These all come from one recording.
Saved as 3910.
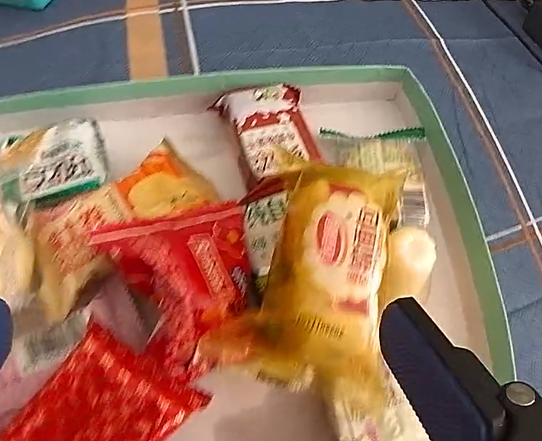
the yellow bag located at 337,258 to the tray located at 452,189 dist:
12.0 centimeters
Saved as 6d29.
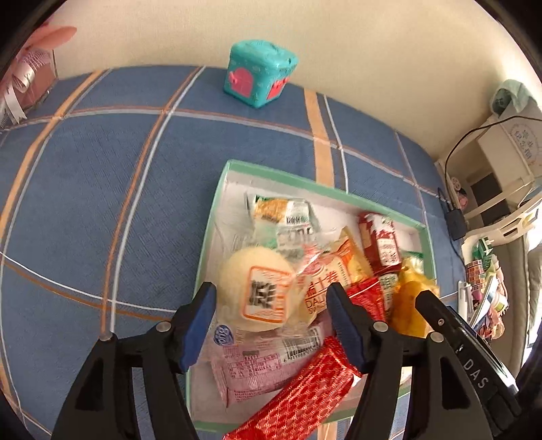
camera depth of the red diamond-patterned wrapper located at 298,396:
11.4 centimeters
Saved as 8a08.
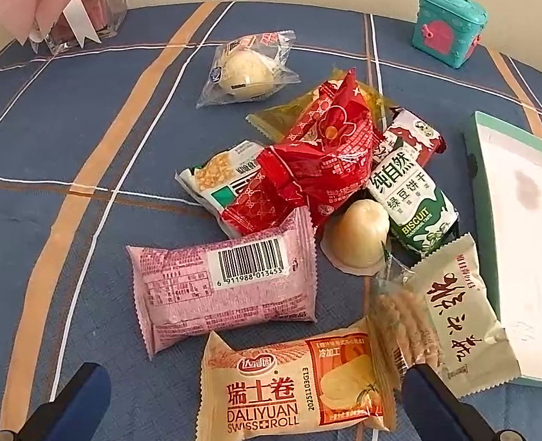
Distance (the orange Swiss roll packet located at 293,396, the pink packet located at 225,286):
6.3 centimeters
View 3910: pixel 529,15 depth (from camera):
33.1 centimeters
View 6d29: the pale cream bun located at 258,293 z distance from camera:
11.8 centimeters
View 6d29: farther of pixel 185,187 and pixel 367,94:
pixel 367,94
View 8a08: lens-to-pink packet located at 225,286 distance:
16.7 centimeters
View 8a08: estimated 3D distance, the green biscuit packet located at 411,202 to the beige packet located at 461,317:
7.6 centimeters
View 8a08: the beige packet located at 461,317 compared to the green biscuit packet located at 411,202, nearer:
the beige packet
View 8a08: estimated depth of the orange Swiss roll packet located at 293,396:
14.1 centimeters
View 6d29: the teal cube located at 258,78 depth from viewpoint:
20.9 centimeters
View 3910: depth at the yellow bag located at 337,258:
15.4 centimeters
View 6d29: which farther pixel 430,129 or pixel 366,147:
pixel 430,129
